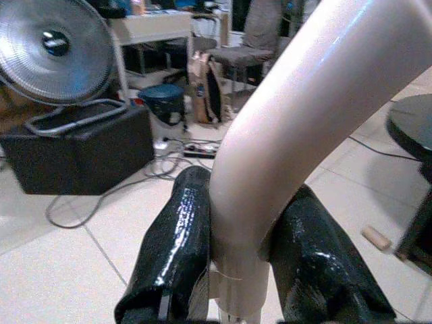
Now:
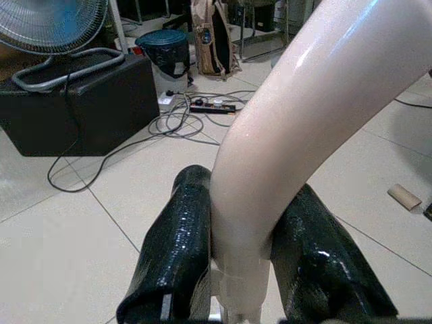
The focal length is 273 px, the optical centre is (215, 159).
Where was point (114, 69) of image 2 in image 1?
[117, 118]
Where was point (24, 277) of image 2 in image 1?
[14, 311]
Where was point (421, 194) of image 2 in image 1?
[391, 235]
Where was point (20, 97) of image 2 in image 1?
[31, 141]
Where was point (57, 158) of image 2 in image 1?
[56, 196]
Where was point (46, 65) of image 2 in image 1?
[57, 114]
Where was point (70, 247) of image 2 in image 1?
[62, 281]
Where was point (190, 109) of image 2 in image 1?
[183, 153]
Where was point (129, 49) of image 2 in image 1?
[131, 100]
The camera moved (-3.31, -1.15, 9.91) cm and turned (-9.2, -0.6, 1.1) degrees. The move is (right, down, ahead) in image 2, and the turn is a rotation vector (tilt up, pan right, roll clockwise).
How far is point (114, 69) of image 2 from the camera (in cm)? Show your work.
Same point in image 1: (117, 118)
Lens distortion: small
With the camera's turn undone = (117, 118) rotated by (9.2, 0.6, -1.1) degrees = (115, 74)
Shift in y = 74 - 69 = 5 px, too small to triangulate
Depth ≈ 101.5 cm
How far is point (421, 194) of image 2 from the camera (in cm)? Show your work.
Same point in image 1: (391, 235)
Lens distortion: small
With the camera's turn undone = (391, 235) rotated by (9.2, 0.6, -1.1) degrees = (391, 186)
Shift in x = 391 - 421 = -30 px
Pixels from centre = 391 - 215 = 176 px
Depth = (focal length * move right - pixels from centre * move ahead) / shift = (273 * (-3.31) - 176 * 9.91) / (-30) = (-903.63 - 1744.16) / (-30) = -2647.79 / (-30) = 88.3 cm
